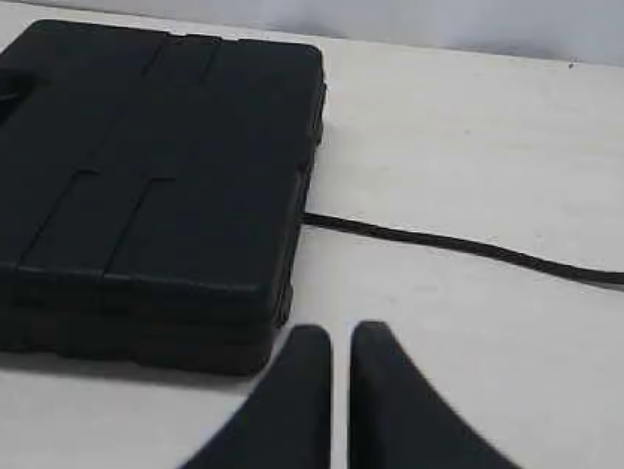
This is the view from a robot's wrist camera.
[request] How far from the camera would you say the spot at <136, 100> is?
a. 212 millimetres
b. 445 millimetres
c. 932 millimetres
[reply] b. 445 millimetres
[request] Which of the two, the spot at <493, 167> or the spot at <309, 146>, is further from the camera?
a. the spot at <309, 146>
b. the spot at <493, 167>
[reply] b. the spot at <493, 167>
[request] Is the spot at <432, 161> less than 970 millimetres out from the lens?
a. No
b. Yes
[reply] b. Yes
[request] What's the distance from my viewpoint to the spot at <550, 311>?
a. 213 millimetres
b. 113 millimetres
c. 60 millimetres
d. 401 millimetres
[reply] d. 401 millimetres
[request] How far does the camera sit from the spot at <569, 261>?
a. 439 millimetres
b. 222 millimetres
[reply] a. 439 millimetres
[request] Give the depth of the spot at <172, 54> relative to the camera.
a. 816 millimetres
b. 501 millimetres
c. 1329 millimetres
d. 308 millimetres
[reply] b. 501 millimetres
